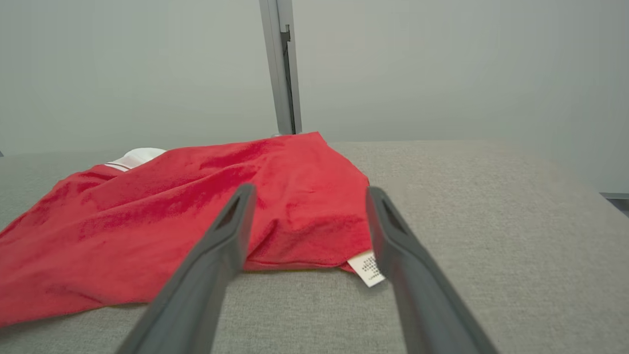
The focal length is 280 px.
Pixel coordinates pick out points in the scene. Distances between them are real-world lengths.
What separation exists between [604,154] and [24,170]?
1254 mm

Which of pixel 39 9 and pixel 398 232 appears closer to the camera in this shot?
pixel 398 232

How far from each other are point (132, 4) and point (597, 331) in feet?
2.901

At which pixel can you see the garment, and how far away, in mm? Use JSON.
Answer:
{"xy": [177, 215], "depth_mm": 288}

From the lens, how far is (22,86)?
73.6 centimetres

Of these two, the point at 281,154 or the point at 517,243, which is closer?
the point at 517,243

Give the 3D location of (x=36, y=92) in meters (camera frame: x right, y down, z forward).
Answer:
(-0.774, -0.236, 0.743)

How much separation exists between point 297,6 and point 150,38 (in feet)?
1.155

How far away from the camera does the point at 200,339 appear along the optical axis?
60mm

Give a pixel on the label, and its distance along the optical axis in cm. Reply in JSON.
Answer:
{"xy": [368, 269], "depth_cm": 22.2}

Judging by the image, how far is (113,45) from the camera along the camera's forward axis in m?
0.655

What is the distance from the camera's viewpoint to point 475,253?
0.815 ft

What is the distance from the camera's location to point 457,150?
0.410m

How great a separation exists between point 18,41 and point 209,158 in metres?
0.777

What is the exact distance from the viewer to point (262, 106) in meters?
0.713

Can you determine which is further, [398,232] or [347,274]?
[347,274]

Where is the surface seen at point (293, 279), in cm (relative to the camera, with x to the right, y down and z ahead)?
(-1.7, 8.5, 23.2)

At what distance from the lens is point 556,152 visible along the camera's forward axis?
27.73 inches

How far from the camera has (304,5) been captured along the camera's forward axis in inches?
23.02
